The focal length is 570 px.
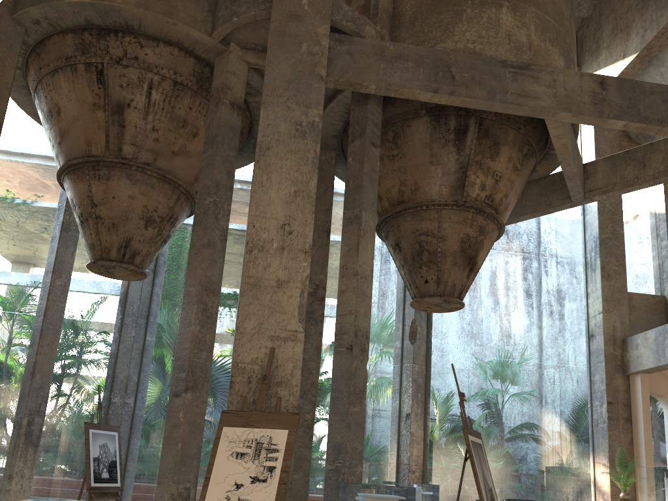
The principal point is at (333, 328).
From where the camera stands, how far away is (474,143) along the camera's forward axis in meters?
7.95

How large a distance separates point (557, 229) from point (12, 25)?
5409 cm

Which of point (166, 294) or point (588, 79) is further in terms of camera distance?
point (166, 294)

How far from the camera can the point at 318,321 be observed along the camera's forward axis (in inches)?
352

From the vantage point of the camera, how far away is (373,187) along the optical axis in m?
7.41

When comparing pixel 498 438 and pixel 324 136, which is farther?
pixel 498 438

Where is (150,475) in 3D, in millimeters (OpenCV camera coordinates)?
(-11507, 9266, 35925)

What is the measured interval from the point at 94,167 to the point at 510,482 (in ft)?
142

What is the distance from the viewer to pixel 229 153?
23.7 ft

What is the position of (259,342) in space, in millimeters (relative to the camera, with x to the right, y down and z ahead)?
(-674, 133, 5170)

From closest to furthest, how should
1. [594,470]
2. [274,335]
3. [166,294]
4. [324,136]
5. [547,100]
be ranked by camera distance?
[274,335] < [547,100] < [324,136] < [594,470] < [166,294]

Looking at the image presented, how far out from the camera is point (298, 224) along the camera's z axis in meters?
5.49

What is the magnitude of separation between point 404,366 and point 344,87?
563 cm

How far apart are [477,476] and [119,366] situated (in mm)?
7788

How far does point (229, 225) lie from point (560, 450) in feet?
114

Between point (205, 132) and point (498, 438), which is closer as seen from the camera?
point (205, 132)

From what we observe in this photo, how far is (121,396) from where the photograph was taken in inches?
402

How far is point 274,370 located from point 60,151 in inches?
200

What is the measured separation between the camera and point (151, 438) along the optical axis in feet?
127

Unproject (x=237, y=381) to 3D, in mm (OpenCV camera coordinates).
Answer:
(-851, 471, 5068)

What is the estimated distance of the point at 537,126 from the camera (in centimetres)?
836

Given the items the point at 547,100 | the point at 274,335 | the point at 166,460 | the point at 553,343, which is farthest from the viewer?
the point at 553,343

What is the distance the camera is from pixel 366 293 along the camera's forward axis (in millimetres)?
7053
